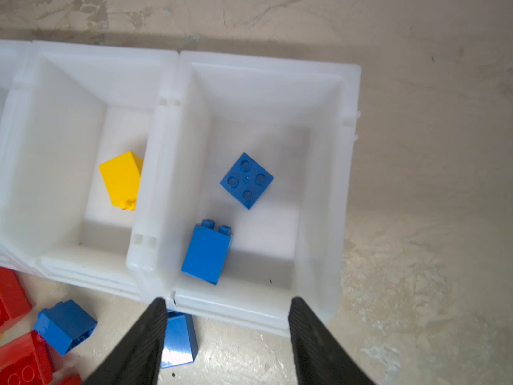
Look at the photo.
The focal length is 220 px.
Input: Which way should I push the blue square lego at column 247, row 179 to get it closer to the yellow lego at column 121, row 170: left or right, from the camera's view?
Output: left
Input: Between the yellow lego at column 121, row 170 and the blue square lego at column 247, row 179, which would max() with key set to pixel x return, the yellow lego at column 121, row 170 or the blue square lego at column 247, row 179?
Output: the blue square lego
